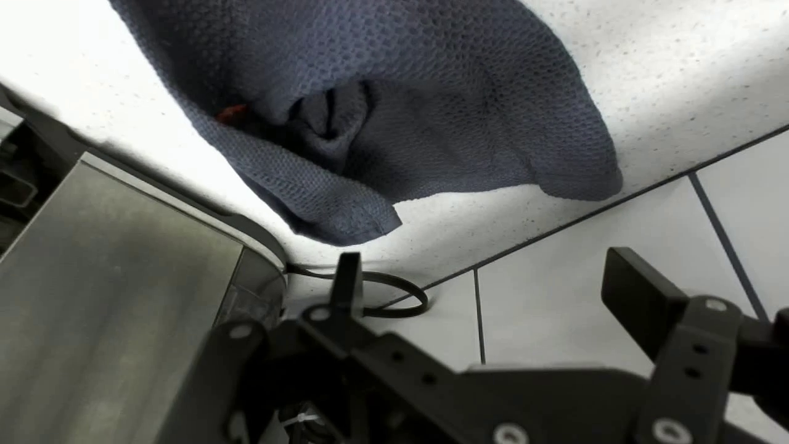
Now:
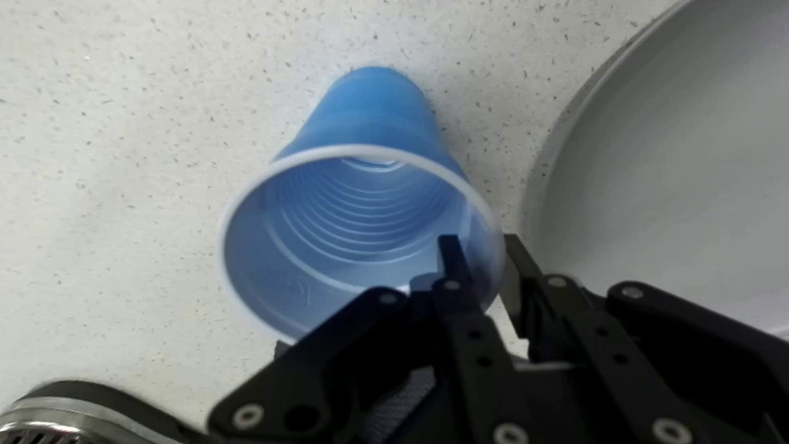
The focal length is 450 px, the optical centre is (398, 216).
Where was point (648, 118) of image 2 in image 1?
out of view
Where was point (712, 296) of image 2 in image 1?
out of view
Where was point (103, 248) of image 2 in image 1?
out of view
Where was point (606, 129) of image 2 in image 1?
out of view
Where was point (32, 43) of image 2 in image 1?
out of view
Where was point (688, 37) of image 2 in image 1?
out of view
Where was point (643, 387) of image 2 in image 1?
on the gripper
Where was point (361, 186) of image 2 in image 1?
out of view
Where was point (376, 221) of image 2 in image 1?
out of view
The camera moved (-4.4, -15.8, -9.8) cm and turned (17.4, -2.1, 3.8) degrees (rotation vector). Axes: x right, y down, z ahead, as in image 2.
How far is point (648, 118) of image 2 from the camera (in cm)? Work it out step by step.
Match in image 1: out of view, so can't triangulate
Estimated depth ≈ 23.6 cm
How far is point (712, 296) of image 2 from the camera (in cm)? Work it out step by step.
Match in image 1: out of view, so can't triangulate
Estimated depth ≈ 30.7 cm
